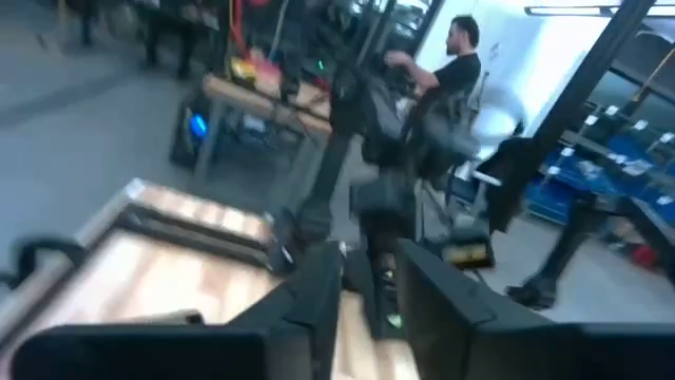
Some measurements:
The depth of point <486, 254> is 0.34 m.
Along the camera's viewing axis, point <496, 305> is 0.06 m out.
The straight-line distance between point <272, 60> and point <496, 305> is 2.81 m.
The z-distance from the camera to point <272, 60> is 2.61 m.
